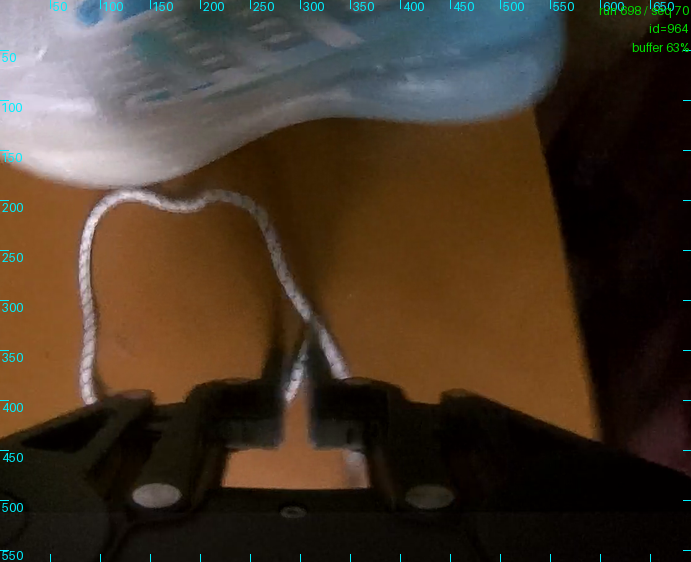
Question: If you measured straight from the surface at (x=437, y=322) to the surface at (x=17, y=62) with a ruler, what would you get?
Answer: 18.7 cm

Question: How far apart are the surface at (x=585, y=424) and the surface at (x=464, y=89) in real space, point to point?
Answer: 14.4 cm

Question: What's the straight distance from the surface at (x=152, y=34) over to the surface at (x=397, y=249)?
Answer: 11.5 cm

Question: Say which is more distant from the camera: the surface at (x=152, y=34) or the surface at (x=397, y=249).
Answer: The surface at (x=397, y=249)

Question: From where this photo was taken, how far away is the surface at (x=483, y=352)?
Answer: 17.4 cm

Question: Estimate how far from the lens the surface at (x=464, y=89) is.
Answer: 14.2 cm

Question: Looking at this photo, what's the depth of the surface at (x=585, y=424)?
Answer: 17.4 cm

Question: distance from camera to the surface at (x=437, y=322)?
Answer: 17.4 cm

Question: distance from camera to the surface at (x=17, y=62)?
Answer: 12.3 cm

